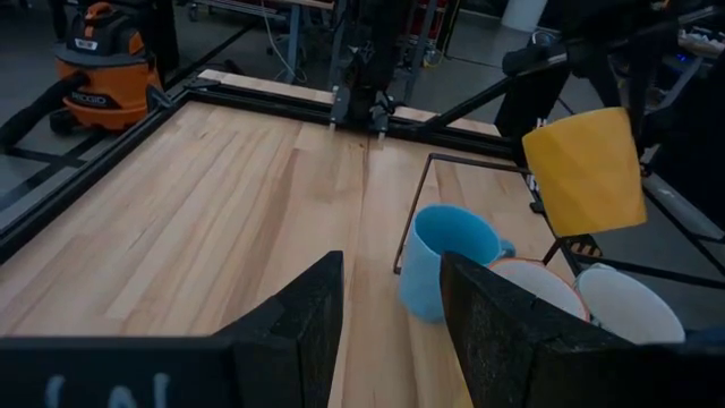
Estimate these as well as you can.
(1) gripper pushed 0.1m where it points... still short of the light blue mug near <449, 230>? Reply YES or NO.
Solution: YES.
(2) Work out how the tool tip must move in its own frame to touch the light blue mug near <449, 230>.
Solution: Right by 0.083m, down by 0.109m and forward by 0.282m.
